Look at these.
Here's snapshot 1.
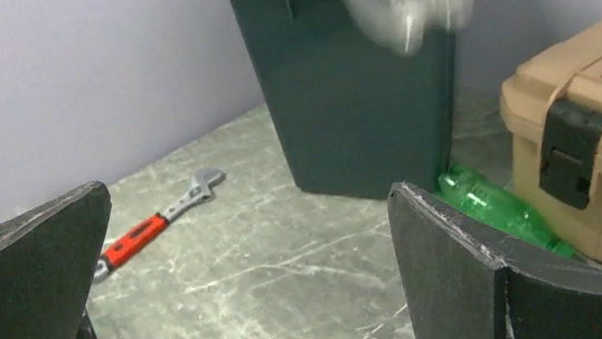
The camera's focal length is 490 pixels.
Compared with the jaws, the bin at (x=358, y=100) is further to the right in the image.
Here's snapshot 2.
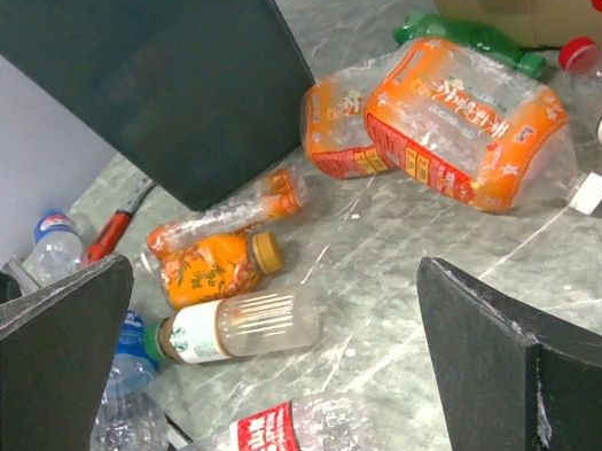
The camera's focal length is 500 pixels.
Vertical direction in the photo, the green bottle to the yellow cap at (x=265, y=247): down.
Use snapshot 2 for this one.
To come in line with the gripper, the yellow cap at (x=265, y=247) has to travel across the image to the right.
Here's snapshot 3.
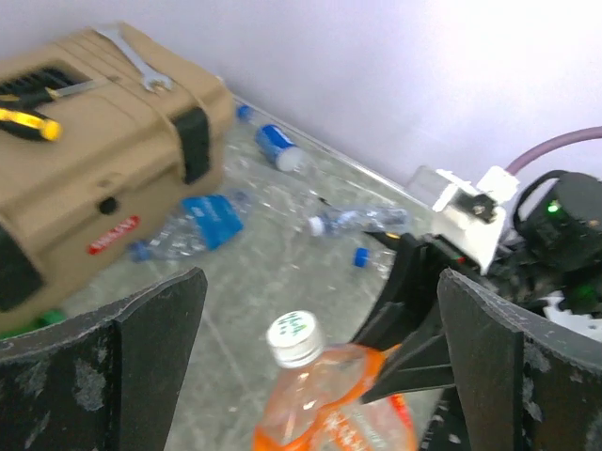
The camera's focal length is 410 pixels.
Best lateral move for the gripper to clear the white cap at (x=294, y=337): right.
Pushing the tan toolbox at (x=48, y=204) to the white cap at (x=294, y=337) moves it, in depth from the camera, closer
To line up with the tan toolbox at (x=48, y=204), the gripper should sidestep left.
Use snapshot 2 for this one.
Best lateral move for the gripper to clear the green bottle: left.
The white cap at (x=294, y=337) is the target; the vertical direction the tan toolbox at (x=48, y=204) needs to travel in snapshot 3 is down.
